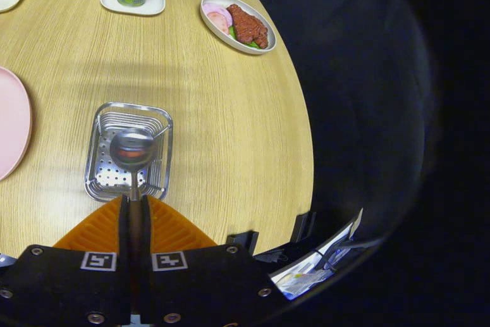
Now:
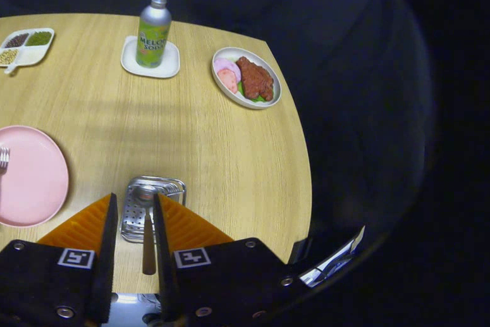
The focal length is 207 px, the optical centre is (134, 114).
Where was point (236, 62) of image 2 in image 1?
[227, 8]
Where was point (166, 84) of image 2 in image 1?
[150, 21]
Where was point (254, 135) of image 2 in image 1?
[249, 81]
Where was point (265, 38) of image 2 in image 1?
out of view
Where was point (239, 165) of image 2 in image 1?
[234, 110]
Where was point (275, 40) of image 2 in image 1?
[269, 0]
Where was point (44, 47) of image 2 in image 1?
out of view
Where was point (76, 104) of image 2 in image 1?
[48, 42]
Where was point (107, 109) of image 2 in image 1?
[81, 45]
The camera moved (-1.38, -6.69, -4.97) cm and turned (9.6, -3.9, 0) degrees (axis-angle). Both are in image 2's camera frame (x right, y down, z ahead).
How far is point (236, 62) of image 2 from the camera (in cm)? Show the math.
Match in image 1: (227, 8)
Lens distortion: too large to triangulate
Estimated depth ≈ 47.5 cm
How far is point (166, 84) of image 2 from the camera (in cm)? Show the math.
Match in image 1: (150, 21)
Lens distortion: too large to triangulate
Estimated depth ≈ 44.7 cm
